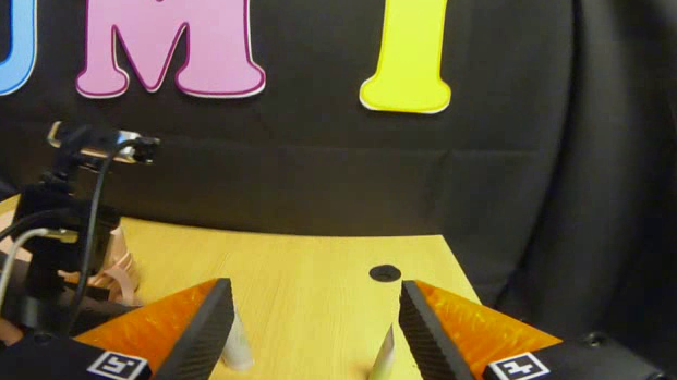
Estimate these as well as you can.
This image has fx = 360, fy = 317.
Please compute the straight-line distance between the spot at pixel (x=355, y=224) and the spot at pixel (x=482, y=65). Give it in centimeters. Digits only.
41.3
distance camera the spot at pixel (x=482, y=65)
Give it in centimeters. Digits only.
54.1
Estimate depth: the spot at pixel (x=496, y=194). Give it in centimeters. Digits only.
66.5
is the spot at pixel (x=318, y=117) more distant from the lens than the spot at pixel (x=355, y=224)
No
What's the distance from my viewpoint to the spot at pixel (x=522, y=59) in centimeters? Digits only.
54.4
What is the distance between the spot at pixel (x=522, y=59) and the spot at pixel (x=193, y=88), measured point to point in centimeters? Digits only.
59.3
